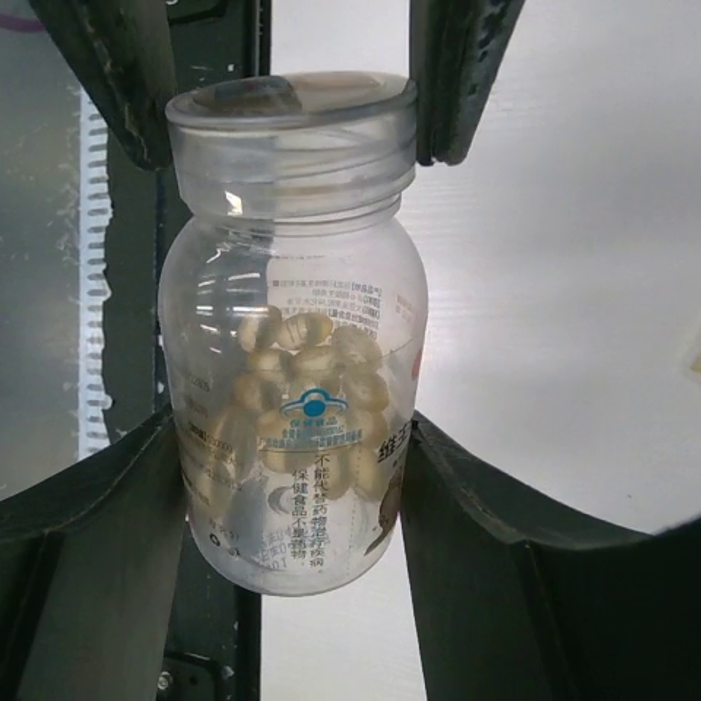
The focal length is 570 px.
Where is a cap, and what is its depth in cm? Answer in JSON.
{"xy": [307, 145], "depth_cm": 7.4}
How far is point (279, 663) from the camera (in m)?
0.35
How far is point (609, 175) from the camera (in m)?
0.27
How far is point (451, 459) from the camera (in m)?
0.10
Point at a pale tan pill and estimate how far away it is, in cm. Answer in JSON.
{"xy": [259, 327], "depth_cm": 8.8}
